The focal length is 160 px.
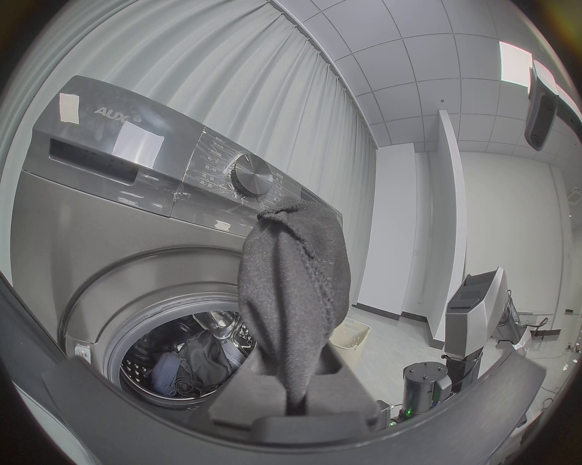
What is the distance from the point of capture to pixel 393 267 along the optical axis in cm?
207.8

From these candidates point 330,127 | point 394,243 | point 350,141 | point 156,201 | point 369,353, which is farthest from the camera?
point 394,243

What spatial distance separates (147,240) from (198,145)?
4.70 inches

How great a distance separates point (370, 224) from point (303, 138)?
1887 mm

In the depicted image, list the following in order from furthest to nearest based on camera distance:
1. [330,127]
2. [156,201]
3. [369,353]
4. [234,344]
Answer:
[330,127] > [369,353] > [234,344] > [156,201]

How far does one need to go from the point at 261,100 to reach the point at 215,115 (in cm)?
33.7

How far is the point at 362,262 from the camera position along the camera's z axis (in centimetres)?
222.9

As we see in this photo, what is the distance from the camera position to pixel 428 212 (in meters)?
2.002

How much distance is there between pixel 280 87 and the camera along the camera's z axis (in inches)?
34.37

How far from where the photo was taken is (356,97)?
1722 mm

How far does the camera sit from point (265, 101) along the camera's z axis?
794mm

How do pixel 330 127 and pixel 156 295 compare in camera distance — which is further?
pixel 330 127

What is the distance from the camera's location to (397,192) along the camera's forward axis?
2286 millimetres

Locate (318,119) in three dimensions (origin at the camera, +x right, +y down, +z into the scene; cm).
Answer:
(25.4, -101.8, 120.7)

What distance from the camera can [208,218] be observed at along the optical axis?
0.560 feet

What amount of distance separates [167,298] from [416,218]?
9.310ft

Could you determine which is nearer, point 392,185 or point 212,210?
point 212,210

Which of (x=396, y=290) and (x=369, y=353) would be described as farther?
(x=396, y=290)

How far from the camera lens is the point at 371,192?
238.0 centimetres

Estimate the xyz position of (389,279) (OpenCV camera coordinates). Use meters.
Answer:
(1.497, 0.705, 2.070)

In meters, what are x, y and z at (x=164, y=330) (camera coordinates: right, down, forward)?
(-0.385, 0.298, 0.351)

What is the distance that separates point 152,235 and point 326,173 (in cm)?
138.8

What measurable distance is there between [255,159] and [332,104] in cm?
183.5
